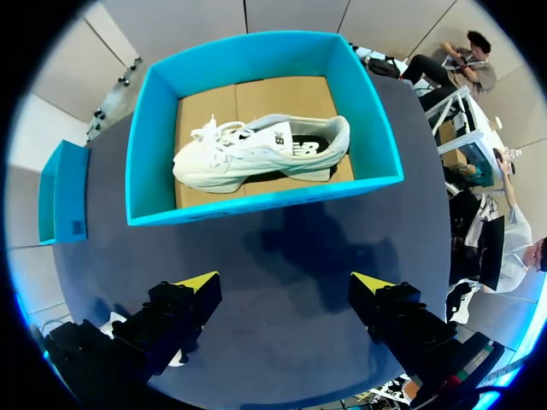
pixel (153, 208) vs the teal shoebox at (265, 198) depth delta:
1.9in
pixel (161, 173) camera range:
10.3in
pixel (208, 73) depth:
10.4in
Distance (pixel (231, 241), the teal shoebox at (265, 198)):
6.7in
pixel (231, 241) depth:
12.5in
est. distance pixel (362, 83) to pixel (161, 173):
14.7in
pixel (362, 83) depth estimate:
8.4in
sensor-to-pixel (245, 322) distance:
12.3in
